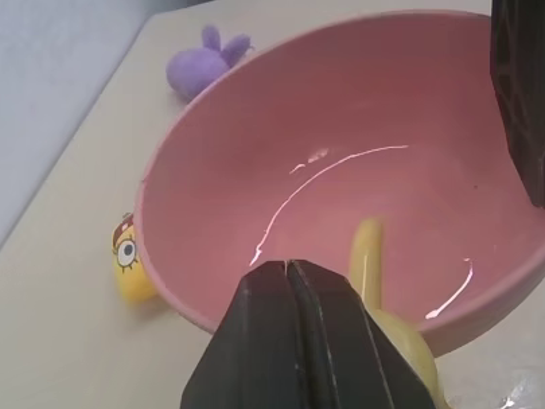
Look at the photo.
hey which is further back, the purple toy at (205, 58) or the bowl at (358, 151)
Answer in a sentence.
It would be the purple toy.
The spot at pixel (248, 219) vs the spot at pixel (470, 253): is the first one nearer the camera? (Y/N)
N
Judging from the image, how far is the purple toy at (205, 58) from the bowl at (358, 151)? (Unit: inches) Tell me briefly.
Approximately 15.2 inches.
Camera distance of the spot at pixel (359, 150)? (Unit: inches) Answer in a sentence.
Its depth is about 8.4 inches.
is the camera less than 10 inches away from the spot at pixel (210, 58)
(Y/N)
N
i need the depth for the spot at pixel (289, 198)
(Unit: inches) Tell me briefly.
Looks like 8.3 inches.
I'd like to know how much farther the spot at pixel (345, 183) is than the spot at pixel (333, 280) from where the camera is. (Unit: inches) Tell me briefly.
5.0 inches behind.
